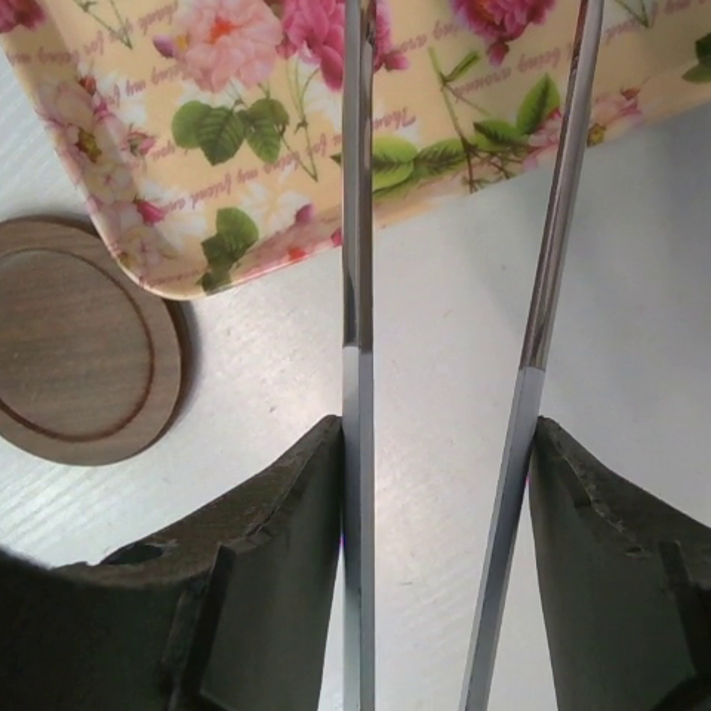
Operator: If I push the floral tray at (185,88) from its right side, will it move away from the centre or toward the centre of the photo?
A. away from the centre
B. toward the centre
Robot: A
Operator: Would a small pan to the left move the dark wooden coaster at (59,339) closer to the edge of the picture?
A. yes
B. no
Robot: B
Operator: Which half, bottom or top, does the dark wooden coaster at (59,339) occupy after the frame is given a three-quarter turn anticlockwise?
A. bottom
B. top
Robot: B
